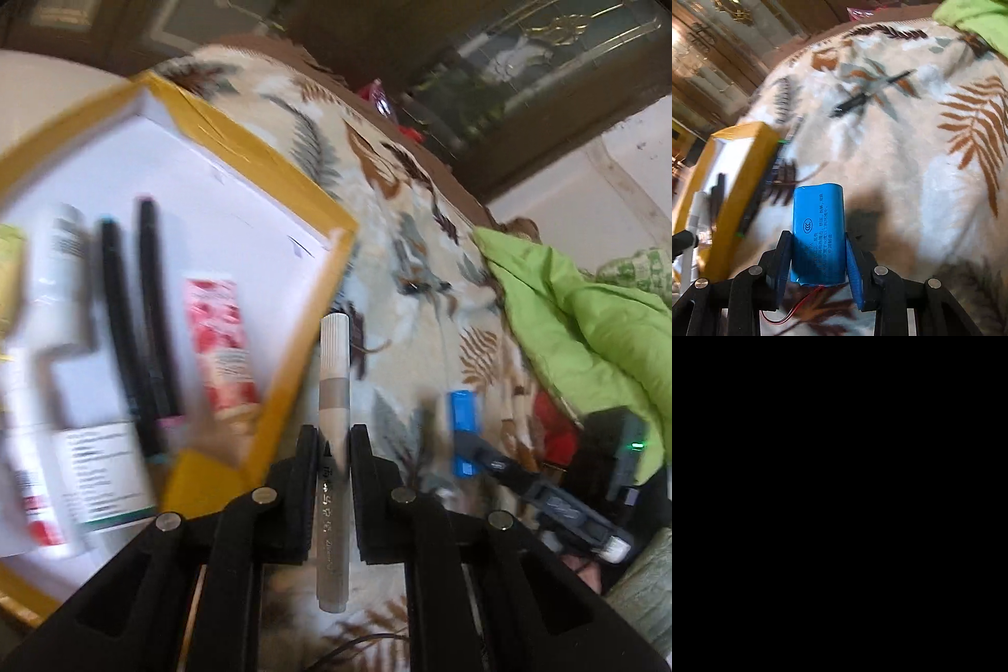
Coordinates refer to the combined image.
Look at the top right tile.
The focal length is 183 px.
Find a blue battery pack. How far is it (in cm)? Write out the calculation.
Pixel: (819, 234)
Opposite edges: (792, 234), (845, 234)
Size in pixels = 845 - 792 = 53 px
Physical size ≈ 3.3 cm
Depth = focal length · physical size / size in pixels = 183 · 3.3 / 53 = 11.4 cm
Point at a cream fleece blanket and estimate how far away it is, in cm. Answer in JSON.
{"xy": [923, 166], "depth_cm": 13.9}
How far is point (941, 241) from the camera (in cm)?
10.7
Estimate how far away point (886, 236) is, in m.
0.134
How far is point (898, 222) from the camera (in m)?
0.133
